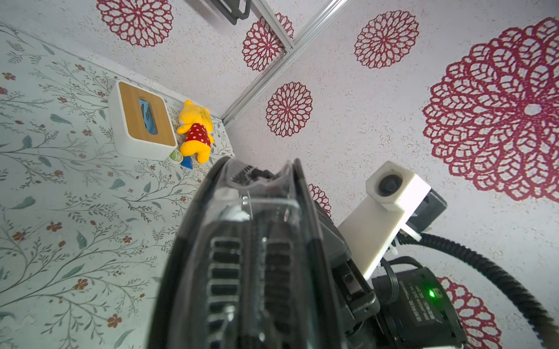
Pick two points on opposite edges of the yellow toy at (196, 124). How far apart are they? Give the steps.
Actual span: about 16.4 cm
Edge pixels: (192, 154), (200, 106)
Span in the image = sqrt((200 - 192)^2 + (154 - 106)^2) = 49 px
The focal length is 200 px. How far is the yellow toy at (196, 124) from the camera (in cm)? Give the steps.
Depth = focal length * actual span / span in the image = 200 * 16.4 / 49 = 66.9 cm
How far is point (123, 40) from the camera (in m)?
0.54
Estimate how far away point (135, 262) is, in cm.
36.2
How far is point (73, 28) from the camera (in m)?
0.48
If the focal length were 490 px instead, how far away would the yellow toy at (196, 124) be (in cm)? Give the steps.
Depth = focal length * actual span / span in the image = 490 * 16.4 / 49 = 164.0 cm
